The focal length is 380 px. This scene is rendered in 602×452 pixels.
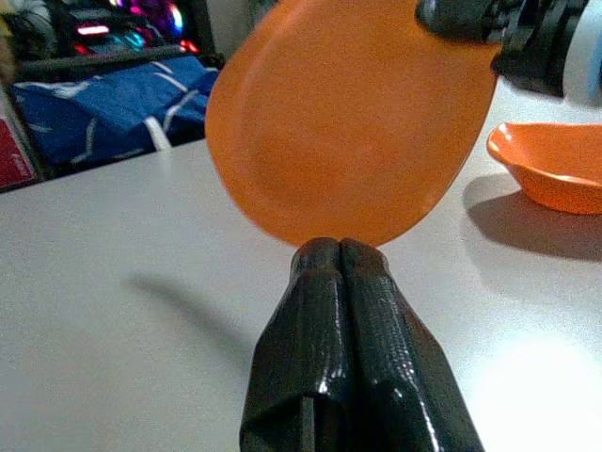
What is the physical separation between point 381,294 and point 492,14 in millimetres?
178

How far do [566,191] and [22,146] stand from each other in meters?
0.740

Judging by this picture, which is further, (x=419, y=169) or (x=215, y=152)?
(x=215, y=152)

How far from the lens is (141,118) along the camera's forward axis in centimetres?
64.6

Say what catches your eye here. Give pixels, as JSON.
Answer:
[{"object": "plate", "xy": [347, 122]}]

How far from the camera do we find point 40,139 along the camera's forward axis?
24.89 inches

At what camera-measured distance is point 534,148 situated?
0.473 meters

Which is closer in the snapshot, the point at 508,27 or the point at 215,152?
the point at 508,27

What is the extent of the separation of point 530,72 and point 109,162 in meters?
0.675

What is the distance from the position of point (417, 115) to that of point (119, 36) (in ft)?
3.743

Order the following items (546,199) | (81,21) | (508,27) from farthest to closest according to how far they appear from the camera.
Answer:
1. (81,21)
2. (546,199)
3. (508,27)

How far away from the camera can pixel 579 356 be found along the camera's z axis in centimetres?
25.1

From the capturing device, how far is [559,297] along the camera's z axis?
0.299 metres

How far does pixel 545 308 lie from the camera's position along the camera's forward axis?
0.289 m

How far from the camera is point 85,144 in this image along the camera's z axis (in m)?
0.646

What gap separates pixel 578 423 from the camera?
0.703 ft

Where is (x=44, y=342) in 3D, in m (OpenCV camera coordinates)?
(-0.203, 0.089, 0.298)

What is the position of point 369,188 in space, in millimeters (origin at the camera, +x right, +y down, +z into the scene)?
(39, -23, 231)
